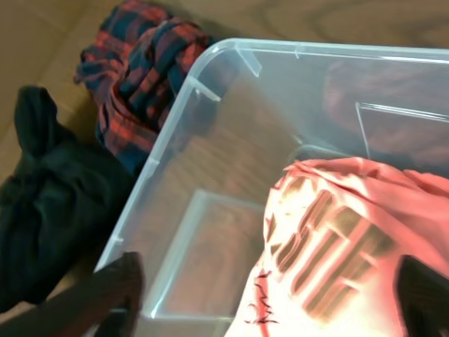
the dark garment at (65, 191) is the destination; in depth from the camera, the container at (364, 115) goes farther
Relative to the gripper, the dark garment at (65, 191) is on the left.
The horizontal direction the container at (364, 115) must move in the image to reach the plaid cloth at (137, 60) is left.
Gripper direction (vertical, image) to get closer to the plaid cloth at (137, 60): up.
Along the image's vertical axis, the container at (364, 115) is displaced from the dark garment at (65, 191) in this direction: up.
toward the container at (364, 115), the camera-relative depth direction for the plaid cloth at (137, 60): closer
